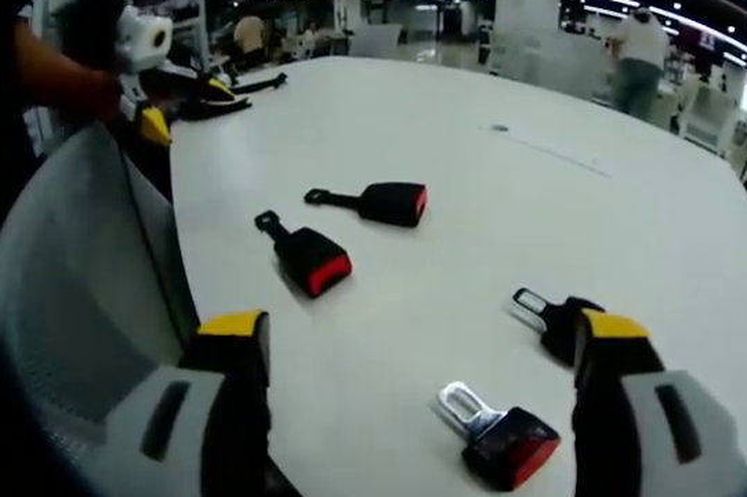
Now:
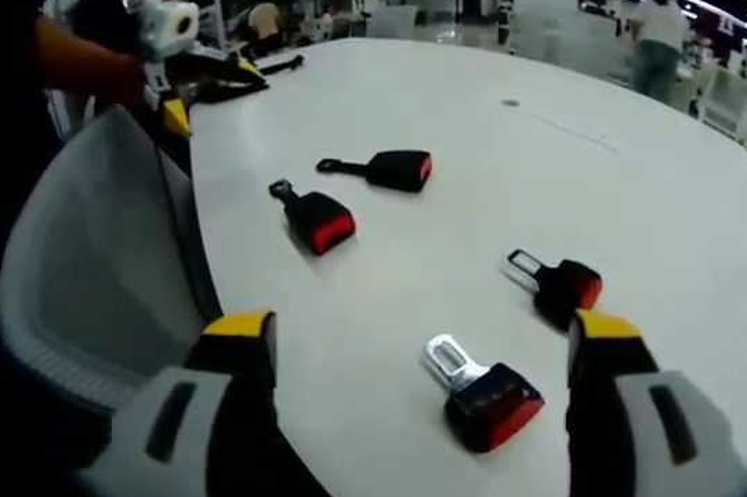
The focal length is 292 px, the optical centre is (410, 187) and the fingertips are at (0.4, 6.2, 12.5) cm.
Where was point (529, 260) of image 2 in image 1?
[534, 298]
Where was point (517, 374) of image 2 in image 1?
[534, 417]
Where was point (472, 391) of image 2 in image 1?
[491, 437]
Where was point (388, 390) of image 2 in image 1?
[400, 434]
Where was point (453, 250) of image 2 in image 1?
[455, 290]
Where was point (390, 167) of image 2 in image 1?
[383, 200]
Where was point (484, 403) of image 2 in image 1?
[503, 447]
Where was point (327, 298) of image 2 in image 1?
[327, 343]
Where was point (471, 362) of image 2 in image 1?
[486, 408]
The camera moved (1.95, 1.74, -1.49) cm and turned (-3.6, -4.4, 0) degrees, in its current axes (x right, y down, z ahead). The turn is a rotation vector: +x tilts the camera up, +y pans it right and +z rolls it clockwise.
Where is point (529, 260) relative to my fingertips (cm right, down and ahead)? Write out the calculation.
Match in image 1: (534, 298)
Lens distortion: too large to triangulate
Estimated depth ~ 23.0 cm
Right of the camera ~ 10.2 cm
Down from the camera ~ 6.3 cm
Offset = (right, down, depth) - fingertips = (10.2, 6.3, 23.0) - (0.4, 6.2, 12.5) = (9.8, 0.1, 10.5) cm
Between the fingers? no
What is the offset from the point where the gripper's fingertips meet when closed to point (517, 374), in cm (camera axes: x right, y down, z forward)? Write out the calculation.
Match in image 1: (534, 417)
Lens distortion: too large to triangulate
Estimated depth ~ 14.0 cm
Right of the camera ~ 6.4 cm
Down from the camera ~ 11.3 cm
Offset = (right, down, depth) - fingertips = (6.4, 11.3, 14.0) - (0.4, 6.2, 12.5) = (6.0, 5.1, 1.5) cm
Between the fingers? no
